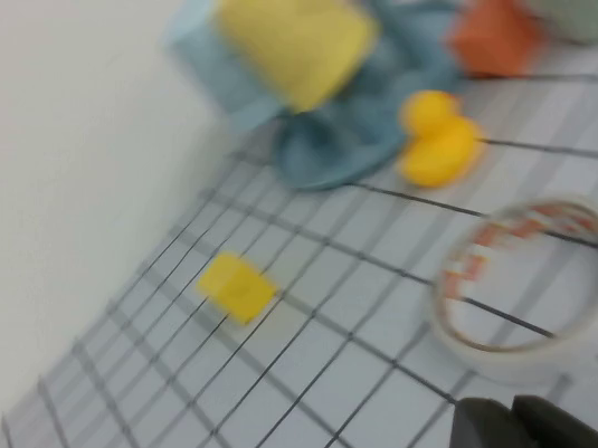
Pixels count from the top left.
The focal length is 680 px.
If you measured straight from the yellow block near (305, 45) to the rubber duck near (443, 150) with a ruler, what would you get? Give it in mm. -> 103 millimetres.
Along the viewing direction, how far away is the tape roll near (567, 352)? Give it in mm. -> 279 millimetres.
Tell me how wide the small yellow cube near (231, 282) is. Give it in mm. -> 49 millimetres.
